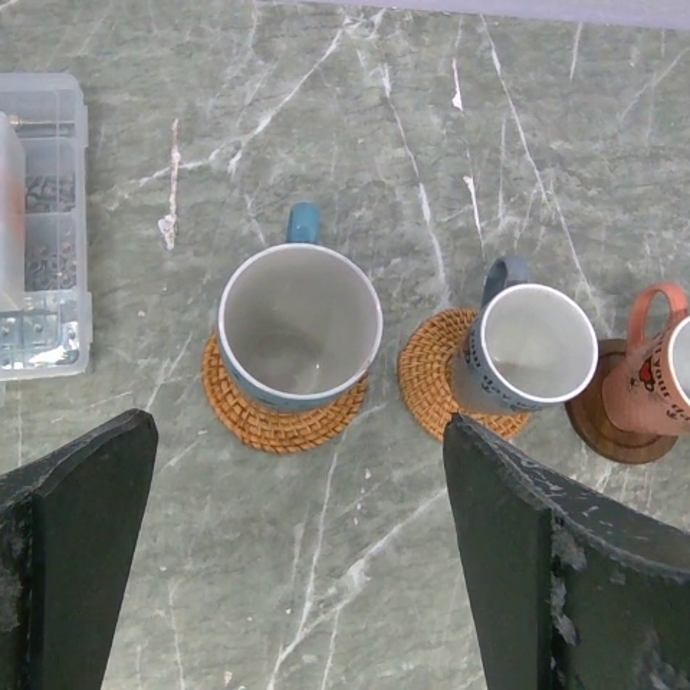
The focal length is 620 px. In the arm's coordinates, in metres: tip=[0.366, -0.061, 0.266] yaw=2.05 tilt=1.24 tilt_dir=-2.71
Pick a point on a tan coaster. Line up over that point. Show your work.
Tan coaster: at (431, 345)
Where the gripper would land: (246, 513)
Offset right in the image ≈ 0.119 m
Offset up in the image ≈ 0.114 m
Image right, in the arm's axes = (cos(yaw), sin(yaw)) = (cos(2.05), sin(2.05)) = (-0.461, 0.887)
Image up, in the arm's axes = (-sin(yaw), cos(yaw)) = (-0.887, -0.461)
Move = offset right × image right + offset up × image up = 0.119 × (-0.461, 0.887) + 0.114 × (-0.887, -0.461) = (-0.156, 0.053) m
New position = tip + move = (0.366, -0.061) + (-0.156, 0.053) = (0.210, -0.008) m
Distance to move = √((-0.156)² + 0.053²) = 0.165 m
Lined up before moving (within 0.02 m)? 0.165 ≥ 0.02, so no
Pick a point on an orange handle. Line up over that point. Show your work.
Orange handle: at (664, 288)
Where the gripper would land: (246, 513)
Offset right in the image ≈ 0.250 m
Offset up in the image ≈ 0.136 m
Image right, in the arm's axes = (cos(yaw), sin(yaw)) = (cos(2.05), sin(2.05)) = (-0.461, 0.887)
Image up, in the arm's axes = (-sin(yaw), cos(yaw)) = (-0.887, -0.461)
Move = offset right × image right + offset up × image up = 0.250 × (-0.461, 0.887) + 0.136 × (-0.887, -0.461) = (-0.236, 0.159) m
New position = tip + move = (0.366, -0.061) + (-0.236, 0.159) = (0.130, 0.098) m
Distance to move = √((-0.236)² + 0.159²) = 0.285 m
Lined up before moving (within 0.02 m)? 0.285 ≥ 0.02, so no
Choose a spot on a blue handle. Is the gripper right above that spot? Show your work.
Blue handle: at (508, 273)
Where the gripper would land: (246, 513)
Offset right in the image ≈ 0.145 m
Offset up in the image ≈ 0.136 m
Image right, in the arm's axes = (cos(yaw), sin(yaw)) = (cos(2.05), sin(2.05)) = (-0.461, 0.887)
Image up, in the arm's axes = (-sin(yaw), cos(yaw)) = (-0.887, -0.461)
Move = offset right × image right + offset up × image up = 0.145 × (-0.461, 0.887) + 0.136 × (-0.887, -0.461) = (-0.187, 0.066) m
New position = tip + move = (0.366, -0.061) + (-0.187, 0.066) = (0.179, 0.005) m
Distance to move = √((-0.187)² + 0.066²) = 0.198 m
Lined up (within 0.02 m)? 0.198 ≥ 0.02, so no
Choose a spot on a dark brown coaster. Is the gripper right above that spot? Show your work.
Dark brown coaster: at (626, 446)
Where the gripper would land: (246, 513)
Offset right in the image ≈ 0.256 m
Offset up in the image ≈ 0.051 m
Image right, in the arm's axes = (cos(yaw), sin(yaw)) = (cos(2.05), sin(2.05)) = (-0.461, 0.887)
Image up, in the arm's axes = (-sin(yaw), cos(yaw)) = (-0.887, -0.461)
Move = offset right × image right + offset up × image up = 0.256 × (-0.461, 0.887) + 0.051 × (-0.887, -0.461) = (-0.163, 0.204) m
New position = tip + move = (0.366, -0.061) + (-0.163, 0.204) = (0.203, 0.143) m
Distance to move = √((-0.163)² + 0.204²) = 0.261 m
Lined up (within 0.02 m)? 0.261 ≥ 0.02, so no
